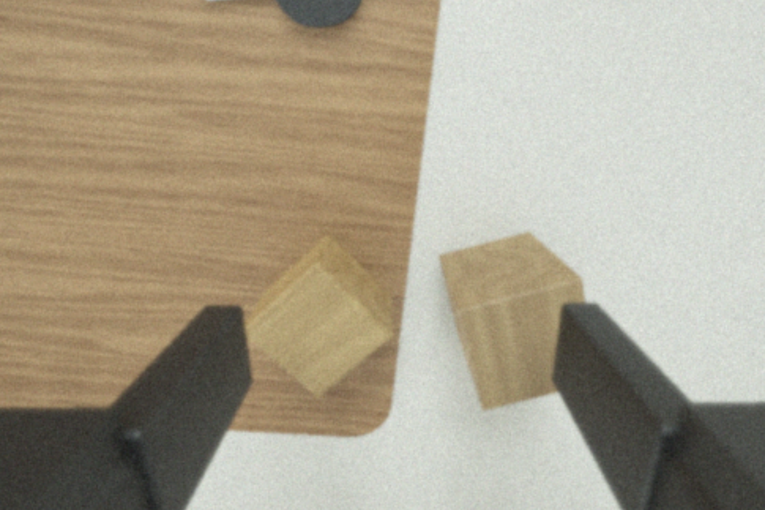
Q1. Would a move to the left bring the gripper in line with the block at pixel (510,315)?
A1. no

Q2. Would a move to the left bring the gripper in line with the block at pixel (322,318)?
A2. yes

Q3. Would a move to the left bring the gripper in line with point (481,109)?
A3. no

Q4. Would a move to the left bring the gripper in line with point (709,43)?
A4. no

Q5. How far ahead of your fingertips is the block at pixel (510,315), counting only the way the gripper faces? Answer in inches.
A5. 1.0 in

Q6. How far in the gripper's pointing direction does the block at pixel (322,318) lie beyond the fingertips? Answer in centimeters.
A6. 3.8 cm

